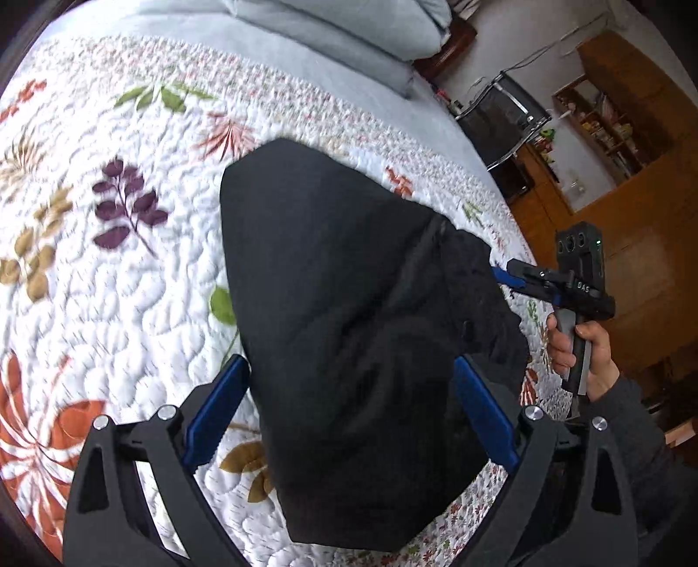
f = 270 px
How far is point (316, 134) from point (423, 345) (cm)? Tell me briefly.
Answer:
Straight line: 33.4cm.
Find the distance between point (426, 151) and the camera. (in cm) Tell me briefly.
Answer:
56.6cm, roughly.
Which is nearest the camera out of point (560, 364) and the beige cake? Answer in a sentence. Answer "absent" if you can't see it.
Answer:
absent
